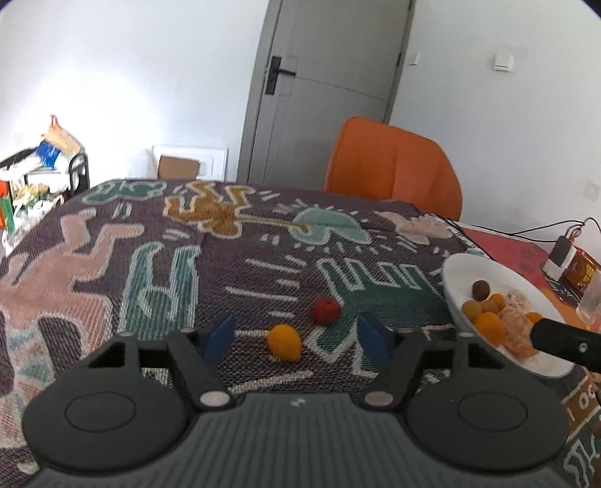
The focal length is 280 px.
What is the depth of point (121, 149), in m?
1.37
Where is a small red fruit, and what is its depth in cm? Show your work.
Pixel: (326, 311)
Edges: (311, 311), (341, 311)
Size in the image = 341 - 311 = 30 px
Physical size ≈ 2.4 cm
Distance = focal length × physical size / size in the image = 280 × 2.4 / 30 = 22.4 cm
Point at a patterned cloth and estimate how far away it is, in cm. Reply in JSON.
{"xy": [147, 258], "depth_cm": 24.6}
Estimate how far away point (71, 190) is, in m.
1.22
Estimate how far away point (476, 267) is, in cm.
31.3
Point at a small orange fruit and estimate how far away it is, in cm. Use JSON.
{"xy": [489, 324], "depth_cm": 20.8}
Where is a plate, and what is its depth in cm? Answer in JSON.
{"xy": [462, 270], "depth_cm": 30.0}
